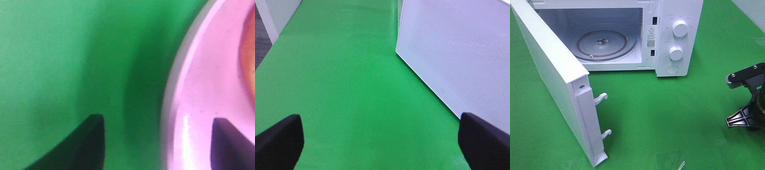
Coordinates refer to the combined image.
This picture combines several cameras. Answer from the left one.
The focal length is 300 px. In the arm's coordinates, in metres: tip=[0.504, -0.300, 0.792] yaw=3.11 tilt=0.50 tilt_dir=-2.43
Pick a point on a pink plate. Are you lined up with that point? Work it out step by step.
Pink plate: at (199, 101)
Where the gripper would land: (141, 124)
Error right in the picture ~ 0.027 m
Error up in the picture ~ 0.010 m
Picture right, in the arm's axes = (cos(yaw), sin(yaw)) = (cos(3.11), sin(3.11)) = (-1.000, 0.032)
Picture up, in the arm's axes = (-sin(yaw), cos(yaw)) = (-0.032, -1.000)
Move = error right * picture right + error up * picture up = 0.027 * (-1.000, 0.032) + 0.010 * (-0.032, -1.000) = (-0.027, -0.009) m
New position = tip + move = (0.504, -0.300) + (-0.027, -0.009) = (0.477, -0.309) m
Length of the move = sqrt((-0.027)**2 + (-0.009)**2) = 0.028 m
Lined up (within 0.02 m)? 0.028 >= 0.02, so no
